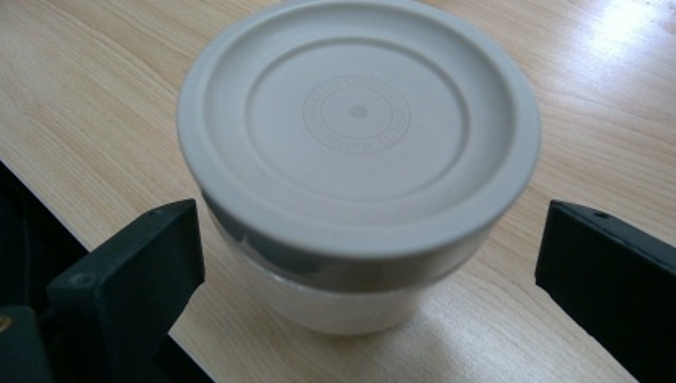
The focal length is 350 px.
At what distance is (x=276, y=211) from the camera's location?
6.2 centimetres

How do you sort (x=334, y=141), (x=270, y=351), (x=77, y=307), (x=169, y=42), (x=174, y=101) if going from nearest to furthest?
(x=77, y=307)
(x=334, y=141)
(x=270, y=351)
(x=174, y=101)
(x=169, y=42)

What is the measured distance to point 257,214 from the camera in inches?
2.44

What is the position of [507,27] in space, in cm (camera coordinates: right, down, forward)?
(11.8, -11.3, 23.8)

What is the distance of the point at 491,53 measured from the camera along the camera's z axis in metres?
0.087

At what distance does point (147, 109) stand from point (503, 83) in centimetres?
18.2

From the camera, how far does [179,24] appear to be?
232 mm

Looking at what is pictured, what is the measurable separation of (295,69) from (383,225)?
52 millimetres

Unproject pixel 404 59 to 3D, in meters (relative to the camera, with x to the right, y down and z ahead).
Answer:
(0.018, -0.036, 0.094)

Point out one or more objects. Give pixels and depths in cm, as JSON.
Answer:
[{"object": "tub", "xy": [359, 160], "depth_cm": 7.7}]

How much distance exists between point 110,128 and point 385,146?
169 mm

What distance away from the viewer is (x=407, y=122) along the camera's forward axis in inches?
3.29

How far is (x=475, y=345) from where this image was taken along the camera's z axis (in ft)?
0.430

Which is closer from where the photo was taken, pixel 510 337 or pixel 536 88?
pixel 510 337

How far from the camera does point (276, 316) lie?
13.5 centimetres

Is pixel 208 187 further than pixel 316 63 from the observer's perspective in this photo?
No

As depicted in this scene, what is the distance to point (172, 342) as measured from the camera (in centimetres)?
12.9
